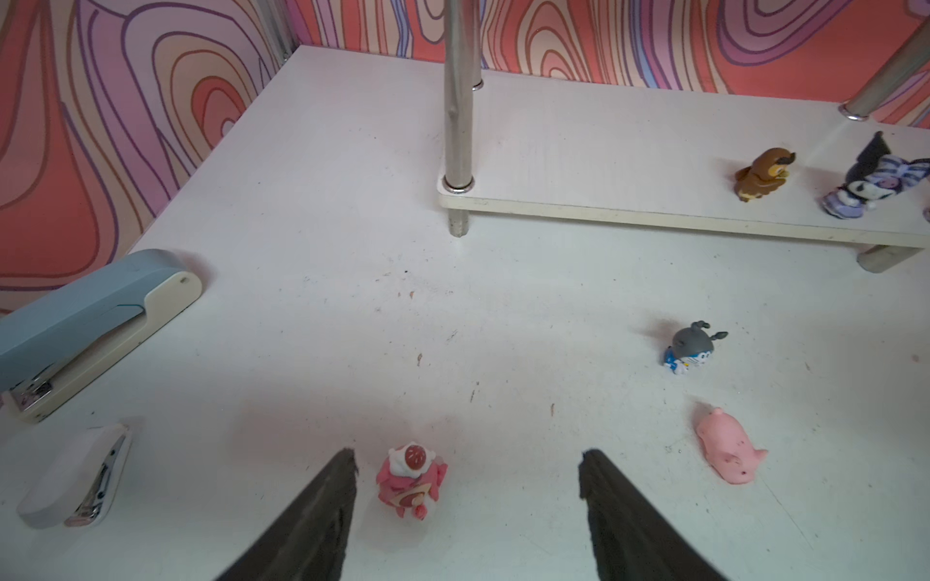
### Does a push to the right in the image carry the pink pig away from or toward the pink-and-white figurine located at 411,475?
away from

### With the gripper at the image centre, which of its sides is less likely to bump the grey figurine located at 689,352, left or right?
left

### Compared with the right side of the image, does the left side show less or more of the pink pig?
less

### If the arm was aimed at the pink-and-white figurine located at 411,475 but stopped at the grey figurine located at 689,352, on which side of its target did it miss, left or right?
right

### Sweeping sideways from the photo's centre, which direction gets you to the edge without ever passing the brown figurine located at 760,178, left or right?
left

